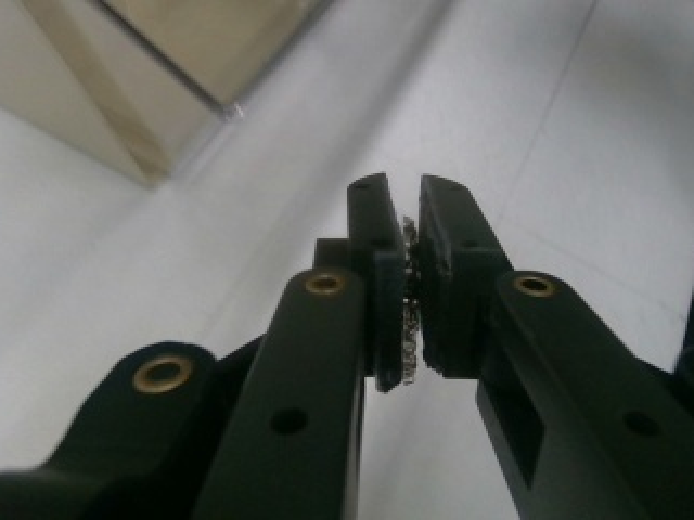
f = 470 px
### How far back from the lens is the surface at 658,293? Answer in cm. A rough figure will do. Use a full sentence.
The estimated depth of the surface at 658,293 from the camera is 23 cm.

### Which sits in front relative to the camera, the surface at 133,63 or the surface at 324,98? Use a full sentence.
Between the surface at 133,63 and the surface at 324,98, the lens is nearest to the surface at 133,63.

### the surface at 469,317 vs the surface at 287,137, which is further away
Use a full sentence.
Between the surface at 469,317 and the surface at 287,137, the more distant from the lens is the surface at 287,137.

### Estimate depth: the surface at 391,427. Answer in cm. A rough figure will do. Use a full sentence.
The surface at 391,427 lies at roughly 19 cm from the camera.

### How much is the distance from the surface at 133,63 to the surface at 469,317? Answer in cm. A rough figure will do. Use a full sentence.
The vector from the surface at 133,63 to the surface at 469,317 has a length of 16 cm.

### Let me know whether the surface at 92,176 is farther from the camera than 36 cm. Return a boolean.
false

